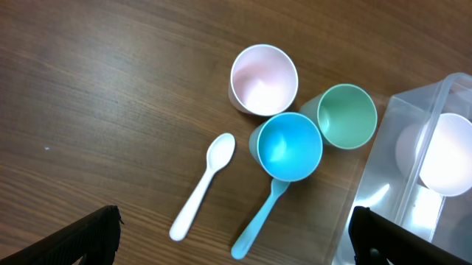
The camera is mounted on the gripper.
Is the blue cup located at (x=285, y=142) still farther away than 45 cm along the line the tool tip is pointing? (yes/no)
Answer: No.
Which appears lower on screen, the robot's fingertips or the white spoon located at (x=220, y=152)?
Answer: In the 2D image, the robot's fingertips appear lower than the white spoon located at (x=220, y=152).
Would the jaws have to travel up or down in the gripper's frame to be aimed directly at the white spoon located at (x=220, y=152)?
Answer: Go down.
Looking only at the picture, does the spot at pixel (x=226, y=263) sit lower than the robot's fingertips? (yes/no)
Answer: Yes.
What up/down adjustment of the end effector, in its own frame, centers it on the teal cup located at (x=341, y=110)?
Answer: Go 4.6 cm down.
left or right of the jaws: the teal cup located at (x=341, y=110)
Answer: Right, as far as I can tell.
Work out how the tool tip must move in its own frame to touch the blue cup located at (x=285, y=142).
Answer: Move 6.9 cm right, 8.8 cm down and 22.6 cm forward.
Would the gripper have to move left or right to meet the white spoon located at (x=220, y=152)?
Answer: The answer is left.
